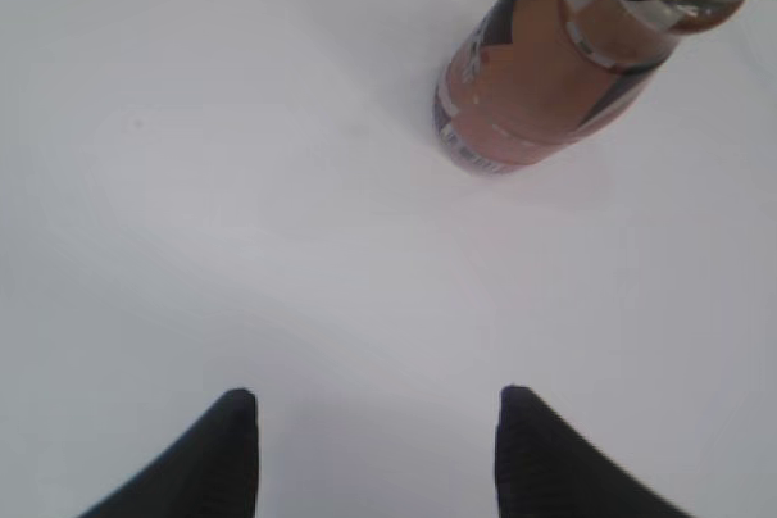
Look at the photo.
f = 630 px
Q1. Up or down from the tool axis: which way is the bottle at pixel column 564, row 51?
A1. Up.

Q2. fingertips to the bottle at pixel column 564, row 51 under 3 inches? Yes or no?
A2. No.

